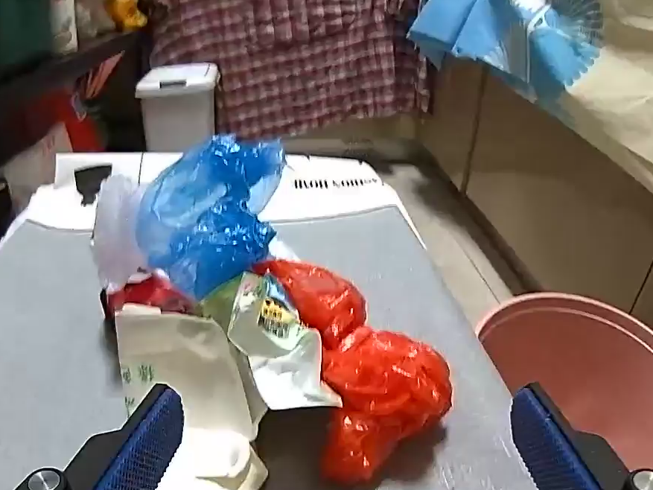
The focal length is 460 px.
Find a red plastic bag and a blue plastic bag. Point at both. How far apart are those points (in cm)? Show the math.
Red plastic bag: pixel (330, 304), depth ≈ 27.0 cm
Blue plastic bag: pixel (197, 226), depth ≈ 26.3 cm
Difference in the image plane ≈ 9.1 cm
Depth difference = 27.0 - 26.3 = 0.7 cm
Distance = √(difference in the image plane² + depth difference²) = √(9.1² + 0.7²) = 9.1 cm
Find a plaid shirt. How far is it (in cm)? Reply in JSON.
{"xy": [309, 45], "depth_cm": 116.8}
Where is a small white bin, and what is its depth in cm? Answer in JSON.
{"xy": [176, 95], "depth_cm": 96.8}
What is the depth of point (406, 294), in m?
0.382
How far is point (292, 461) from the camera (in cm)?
25.2
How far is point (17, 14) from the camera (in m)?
0.437
